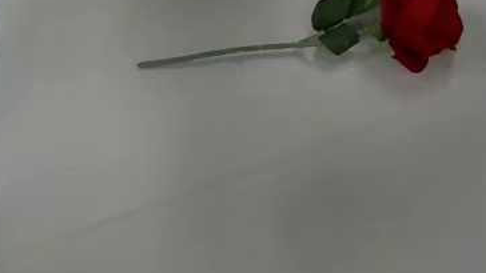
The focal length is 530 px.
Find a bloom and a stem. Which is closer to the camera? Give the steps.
Bloom: at (419, 19), depth ≈ 41.9 cm
Stem: at (313, 39), depth ≈ 49.9 cm
Compare the depths: 41.9 < 49.9
Closer: bloom
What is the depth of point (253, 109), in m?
0.473
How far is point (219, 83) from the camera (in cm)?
49.7
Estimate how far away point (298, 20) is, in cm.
51.8
